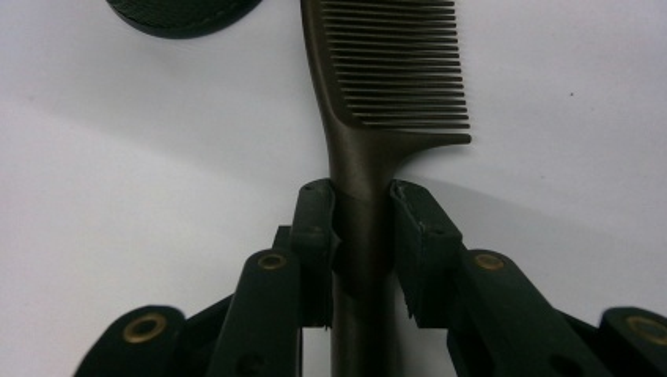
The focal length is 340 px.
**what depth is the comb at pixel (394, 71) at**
9.3 centimetres.

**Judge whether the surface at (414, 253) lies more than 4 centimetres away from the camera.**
Yep.

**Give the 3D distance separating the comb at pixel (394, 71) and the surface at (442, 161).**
3.7 centimetres.

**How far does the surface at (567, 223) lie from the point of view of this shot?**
10.8 centimetres.

